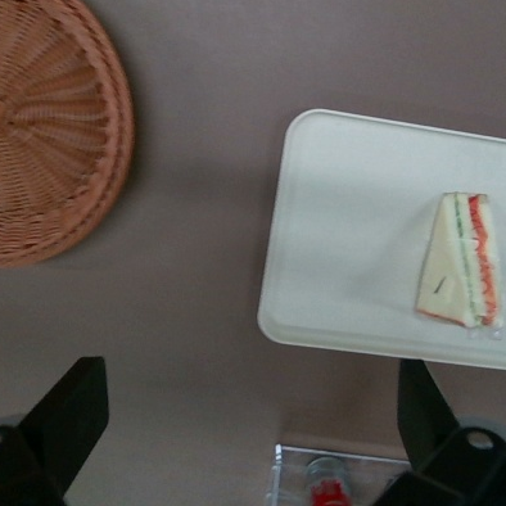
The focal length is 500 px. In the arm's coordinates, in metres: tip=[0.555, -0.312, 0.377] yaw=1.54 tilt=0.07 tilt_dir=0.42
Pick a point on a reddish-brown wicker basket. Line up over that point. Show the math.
Reddish-brown wicker basket: at (5, 114)
Spot straight below the gripper: (269, 174)
Offset right in the image ≈ -0.258 m
Offset up in the image ≈ 0.066 m
Image right, in the arm's axes = (cos(yaw), sin(yaw)) = (cos(1.54), sin(1.54)) = (0.031, 1.000)
Image up, in the arm's axes = (-sin(yaw), cos(yaw)) = (-1.000, 0.031)
Move = offset right × image right + offset up × image up = -0.258 × (0.031, 1.000) + 0.066 × (-1.000, 0.031) = (-0.074, -0.256) m
New position = tip + move = (0.555, -0.312) + (-0.074, -0.256) = (0.481, -0.568) m
Length of the move = √((-0.074)² + (-0.256)²) = 0.266 m
Lined up already (within 0.02 m)? 0.266 ≥ 0.02, so no
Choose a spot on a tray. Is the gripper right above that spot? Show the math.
Tray: at (362, 179)
Spot straight below the gripper: (269, 174)
Offset right in the image ≈ 0.100 m
Offset up in the image ≈ -0.006 m
Image right, in the arm's axes = (cos(yaw), sin(yaw)) = (cos(1.54), sin(1.54)) = (0.031, 1.000)
Image up, in the arm's axes = (-sin(yaw), cos(yaw)) = (-1.000, 0.031)
Move = offset right × image right + offset up × image up = 0.100 × (0.031, 1.000) + (-0.006) × (-1.000, 0.031) = (0.009, 0.100) m
New position = tip + move = (0.555, -0.312) + (0.009, 0.100) = (0.564, -0.212) m
Length of the move = √(0.009² + 0.100²) = 0.100 m
Lined up (within 0.02 m)? 0.100 ≥ 0.02, so no
